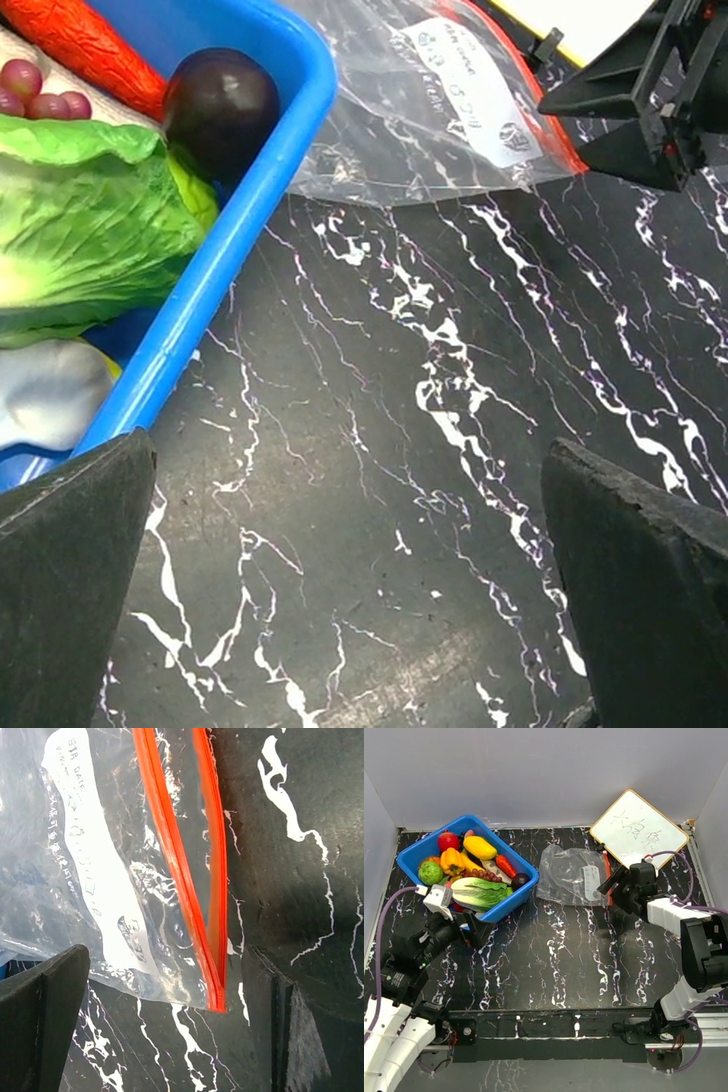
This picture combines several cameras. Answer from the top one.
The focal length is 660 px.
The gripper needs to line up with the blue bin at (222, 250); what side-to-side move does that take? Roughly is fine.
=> left by 52mm
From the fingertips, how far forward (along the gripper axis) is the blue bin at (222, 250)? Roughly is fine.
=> 128mm
